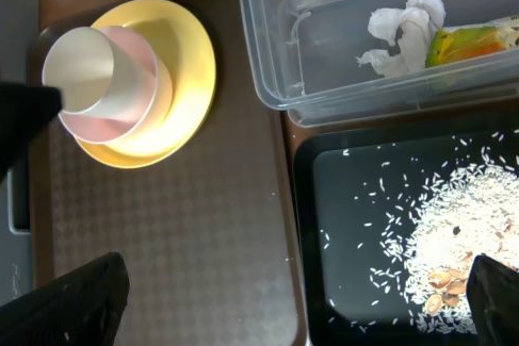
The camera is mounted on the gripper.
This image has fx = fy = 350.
lateral correction for the rice crumbs at 479,218 = Right
lateral correction for the black tray at 350,213 = Right
lateral correction for the tissue at 405,27 = Right
lateral correction for the wrapper at 499,33 = Right
vertical error from the gripper axis to the wrapper at 499,33, wrist view = Up by 5 centimetres
